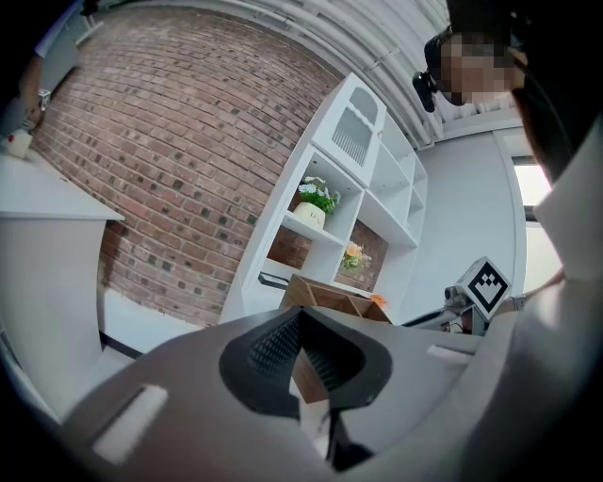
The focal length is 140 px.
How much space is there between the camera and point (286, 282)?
0.573m

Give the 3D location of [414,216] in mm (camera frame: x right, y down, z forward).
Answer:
(883, -171, 937)

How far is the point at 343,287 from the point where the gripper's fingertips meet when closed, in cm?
84.2

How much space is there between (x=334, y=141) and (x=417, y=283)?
1.238 meters

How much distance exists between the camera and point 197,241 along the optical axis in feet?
1.830

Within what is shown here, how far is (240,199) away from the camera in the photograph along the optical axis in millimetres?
631

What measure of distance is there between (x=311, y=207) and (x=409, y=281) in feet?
3.747

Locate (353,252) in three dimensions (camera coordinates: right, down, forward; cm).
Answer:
(22.6, 6.4, 58.7)

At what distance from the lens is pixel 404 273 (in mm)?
872

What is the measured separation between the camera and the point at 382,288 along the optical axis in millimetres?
968

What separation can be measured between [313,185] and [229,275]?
0.555 meters

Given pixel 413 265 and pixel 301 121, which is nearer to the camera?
pixel 301 121

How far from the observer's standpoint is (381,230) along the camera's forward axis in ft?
2.935

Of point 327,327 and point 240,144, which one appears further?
point 240,144

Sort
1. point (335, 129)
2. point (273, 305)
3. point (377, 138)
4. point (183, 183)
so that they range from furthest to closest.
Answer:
point (377, 138) > point (183, 183) > point (335, 129) > point (273, 305)

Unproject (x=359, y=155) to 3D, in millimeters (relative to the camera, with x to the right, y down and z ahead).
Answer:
(242, -341, 519)

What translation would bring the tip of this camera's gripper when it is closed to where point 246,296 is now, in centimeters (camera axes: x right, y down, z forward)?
(-15.0, 9.9, 23.1)

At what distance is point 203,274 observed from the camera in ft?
1.890

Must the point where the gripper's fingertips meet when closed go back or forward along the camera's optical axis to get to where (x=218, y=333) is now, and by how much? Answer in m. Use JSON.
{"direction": "back", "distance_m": 0.055}

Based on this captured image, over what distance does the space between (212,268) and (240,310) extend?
0.410 metres

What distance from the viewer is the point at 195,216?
54.5cm

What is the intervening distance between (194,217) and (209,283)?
31.5cm

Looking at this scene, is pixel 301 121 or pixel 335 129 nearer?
pixel 335 129

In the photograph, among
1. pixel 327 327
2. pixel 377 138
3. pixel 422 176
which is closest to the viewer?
pixel 327 327

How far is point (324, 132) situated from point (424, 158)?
1.778 meters

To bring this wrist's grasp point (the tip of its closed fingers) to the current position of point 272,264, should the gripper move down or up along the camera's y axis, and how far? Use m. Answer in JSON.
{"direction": "down", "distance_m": 0.068}

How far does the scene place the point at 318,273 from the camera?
57.6cm
